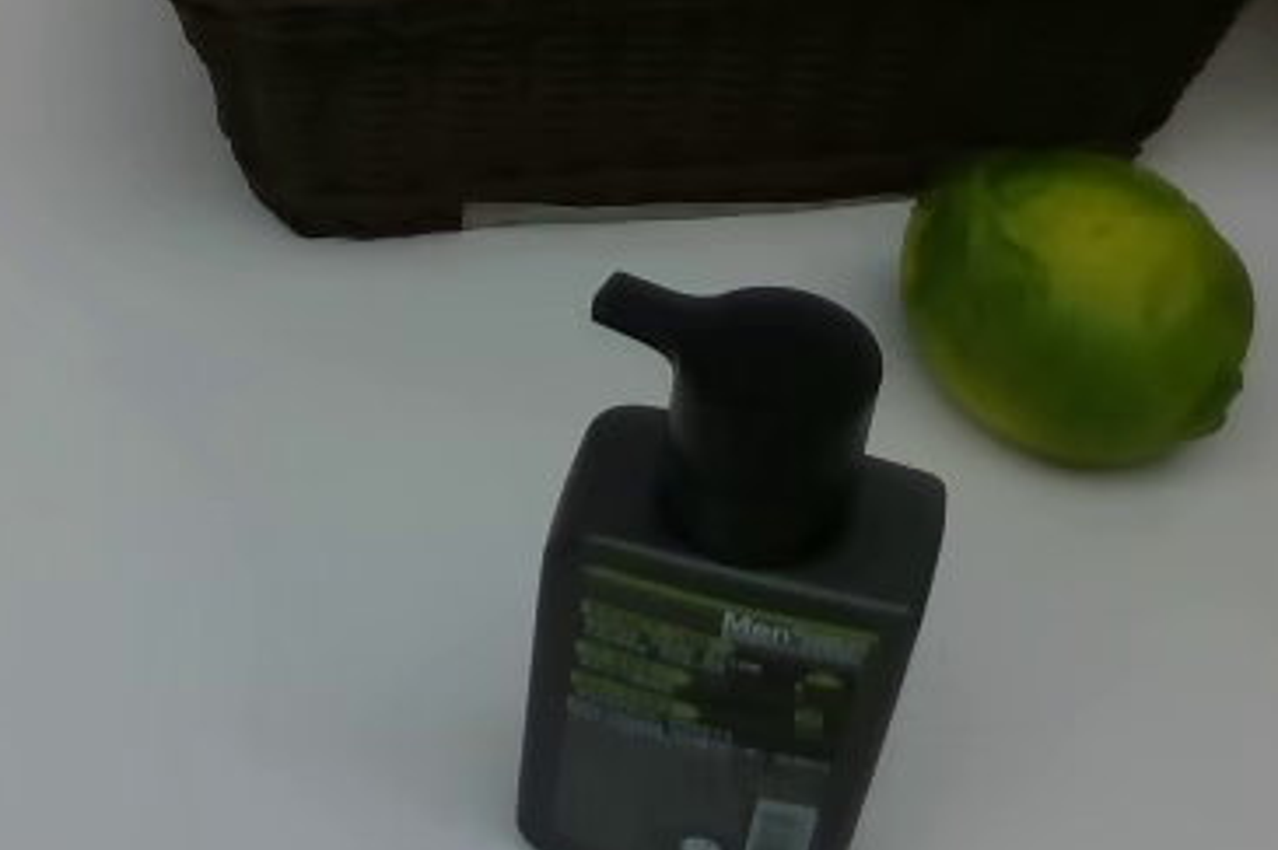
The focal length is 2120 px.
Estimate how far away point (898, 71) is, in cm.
50.9
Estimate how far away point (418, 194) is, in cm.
52.6
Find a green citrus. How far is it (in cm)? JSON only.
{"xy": [1083, 306], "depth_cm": 46.0}
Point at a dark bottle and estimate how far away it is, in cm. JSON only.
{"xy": [740, 568], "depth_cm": 34.7}
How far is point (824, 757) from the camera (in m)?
0.37
